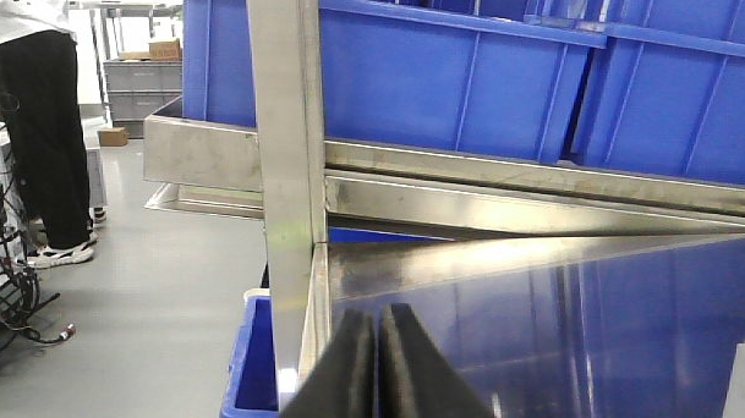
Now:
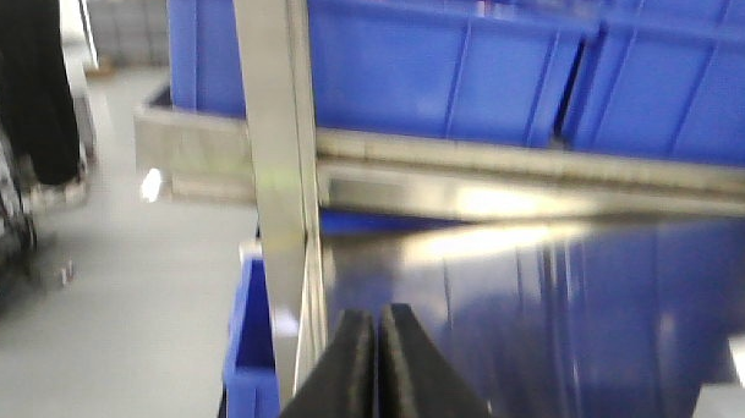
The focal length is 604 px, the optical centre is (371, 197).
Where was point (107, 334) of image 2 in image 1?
[104, 388]
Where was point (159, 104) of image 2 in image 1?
[170, 116]
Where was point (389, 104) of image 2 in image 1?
[398, 117]
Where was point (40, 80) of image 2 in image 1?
[55, 135]
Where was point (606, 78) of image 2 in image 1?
[615, 93]
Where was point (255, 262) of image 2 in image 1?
[259, 301]
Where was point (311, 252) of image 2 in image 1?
[317, 258]
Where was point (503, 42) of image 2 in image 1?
[511, 55]
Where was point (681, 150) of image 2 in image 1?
[695, 169]
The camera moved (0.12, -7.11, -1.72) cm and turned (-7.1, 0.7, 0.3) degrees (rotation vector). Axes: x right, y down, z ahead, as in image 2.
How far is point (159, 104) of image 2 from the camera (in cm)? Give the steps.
Match in image 1: (170, 116)
Lens distortion: small
Corrected for the turn = (170, 116) rotated by (7.1, -0.7, -0.3) degrees = (156, 39)
Disparity in y = 39 - 104 = -65 px
Pixels from centre = 39 - 197 = -158 px
Depth = (focal length * move down - pixels from centre * move ahead) / disparity = (604 * (-7.11) - (-158) * (-1.72)) / (-65) = (-4294.44 - 271.76) / (-65) = -4566.2 / (-65) = 70.2 cm
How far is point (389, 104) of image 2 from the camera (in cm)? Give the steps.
Match in image 1: (398, 117)
Lens distortion: small
Corrected for the turn = (398, 117) rotated by (7.1, -0.7, -0.3) degrees = (391, 39)
Disparity in y = 39 - 104 = -65 px
Pixels from centre = 39 - 197 = -158 px
Depth = (focal length * move down - pixels from centre * move ahead) / disparity = (604 * (-7.11) - (-158) * (-1.72)) / (-65) = (-4294.44 - 271.76) / (-65) = -4566.2 / (-65) = 70.2 cm
